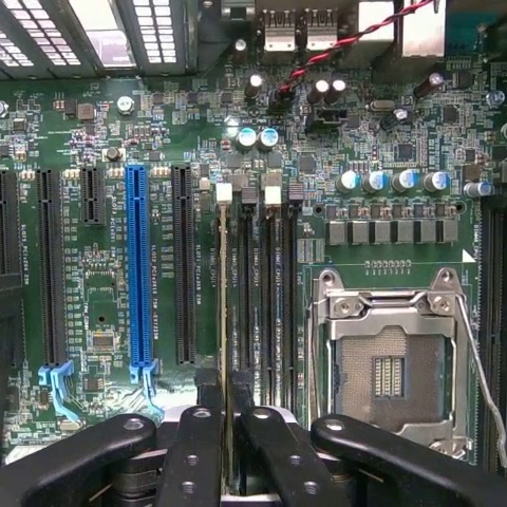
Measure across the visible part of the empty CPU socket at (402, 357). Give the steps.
Real size ≈ 7.4 cm
Edge pixels: (313, 357), (468, 357)
Size in pixels = 468 - 313 = 155 px
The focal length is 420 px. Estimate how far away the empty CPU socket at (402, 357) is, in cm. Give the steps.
Distance = focal length × real size / size in pixels = 420 × 7.4 / 155 = 20.1 cm
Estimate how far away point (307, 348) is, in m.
0.20
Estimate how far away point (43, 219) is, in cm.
18.7
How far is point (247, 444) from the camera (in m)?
0.10
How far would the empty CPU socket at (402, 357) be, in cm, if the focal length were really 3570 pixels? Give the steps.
Distance = focal length × real size / size in pixels = 3570 × 7.4 / 155 = 170.4 cm
